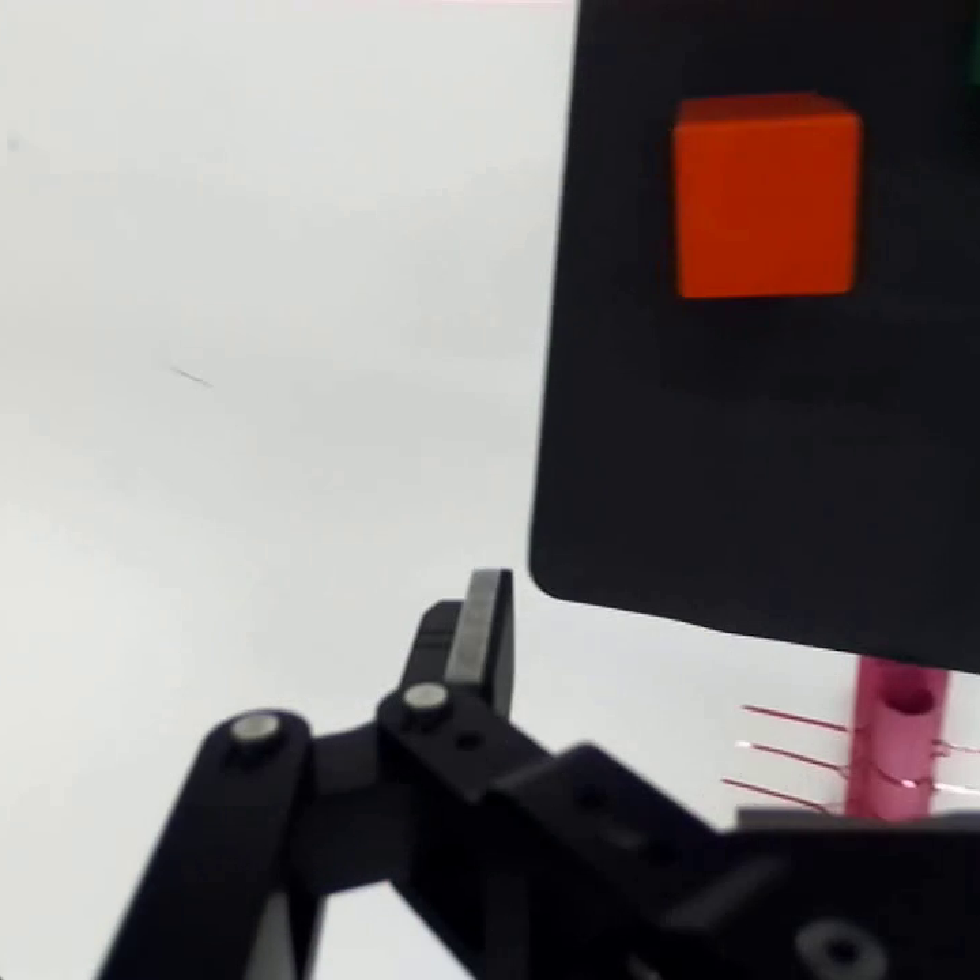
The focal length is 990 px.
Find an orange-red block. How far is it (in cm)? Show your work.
Location: (766, 147)
Opposite edges: (675, 197), (857, 193)
Span in pixels = √((857 - 675)² + (197 - 193)²) = 182 px
Actual span ≈ 5.0 cm
Depth = focal length × actual span / span in pixels = 990 × 5.0 / 182 = 27.2 cm
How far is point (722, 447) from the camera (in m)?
0.435
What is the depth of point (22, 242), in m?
0.432
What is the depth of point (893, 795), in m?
0.492
